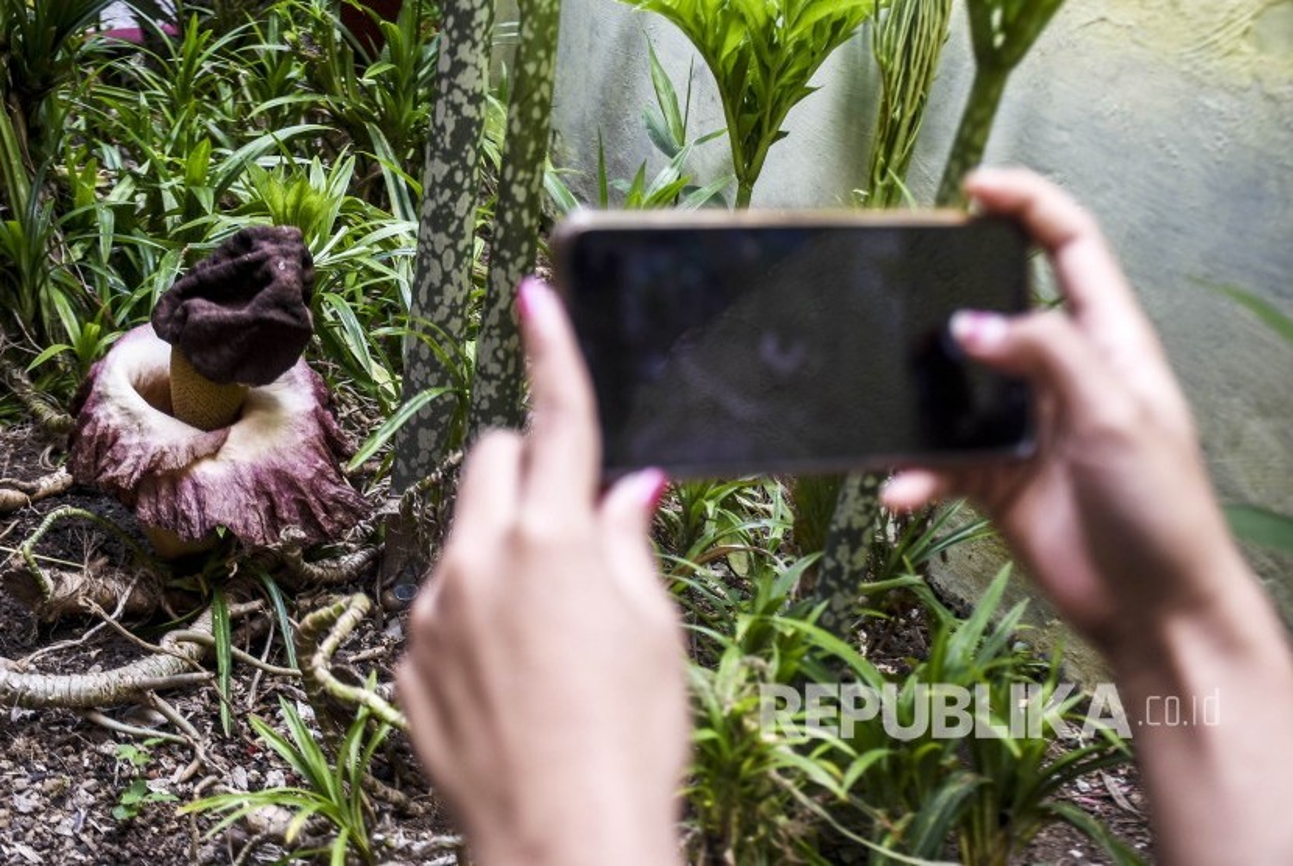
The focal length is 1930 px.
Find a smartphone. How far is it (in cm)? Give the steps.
Position in the image: (790, 337)
Opposite edges: (575, 327), (1028, 388)
Span in pixels = √((1028 - 575)² + (388 - 327)²) = 457 px
True span ≈ 14.8 cm
Depth = focal length · true span / span in pixels = 1930 · 14.8 / 457 = 62.5 cm
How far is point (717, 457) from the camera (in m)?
0.615
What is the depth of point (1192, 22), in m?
0.928
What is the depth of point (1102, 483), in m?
0.592
